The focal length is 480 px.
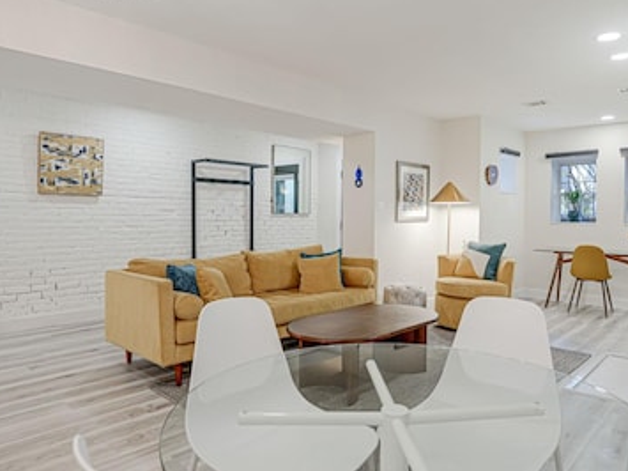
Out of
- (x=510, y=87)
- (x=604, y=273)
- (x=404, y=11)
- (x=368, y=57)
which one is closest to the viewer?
(x=404, y=11)

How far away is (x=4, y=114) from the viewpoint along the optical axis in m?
4.66

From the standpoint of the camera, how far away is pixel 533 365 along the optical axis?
1845 millimetres

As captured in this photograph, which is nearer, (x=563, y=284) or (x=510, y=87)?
(x=510, y=87)

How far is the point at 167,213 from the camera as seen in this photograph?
5.79 meters

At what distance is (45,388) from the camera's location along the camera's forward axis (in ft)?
10.6

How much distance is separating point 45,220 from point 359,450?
4.51 metres

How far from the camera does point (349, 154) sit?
18.5 feet

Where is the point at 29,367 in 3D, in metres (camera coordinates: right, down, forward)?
(-2.10, 0.97, 3.68)

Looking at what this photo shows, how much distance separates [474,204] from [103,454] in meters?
5.01

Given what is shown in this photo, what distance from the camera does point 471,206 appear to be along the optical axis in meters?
6.08

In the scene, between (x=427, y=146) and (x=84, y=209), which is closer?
(x=84, y=209)

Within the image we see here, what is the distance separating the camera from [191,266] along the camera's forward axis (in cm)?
391

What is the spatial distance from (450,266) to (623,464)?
405cm

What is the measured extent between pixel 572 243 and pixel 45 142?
21.7 ft

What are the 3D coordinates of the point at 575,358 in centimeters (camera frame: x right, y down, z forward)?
(214, 99, 383)

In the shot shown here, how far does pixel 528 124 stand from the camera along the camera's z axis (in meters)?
6.42

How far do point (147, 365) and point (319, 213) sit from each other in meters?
4.21

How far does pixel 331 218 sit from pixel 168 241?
8.85 ft

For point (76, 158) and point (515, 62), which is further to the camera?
point (76, 158)

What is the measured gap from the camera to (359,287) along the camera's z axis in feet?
15.5

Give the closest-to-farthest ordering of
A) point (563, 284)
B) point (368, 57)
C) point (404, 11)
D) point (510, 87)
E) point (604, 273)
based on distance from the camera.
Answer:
point (404, 11), point (368, 57), point (510, 87), point (604, 273), point (563, 284)

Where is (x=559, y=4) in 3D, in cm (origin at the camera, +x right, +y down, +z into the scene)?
(149, -140, 281)
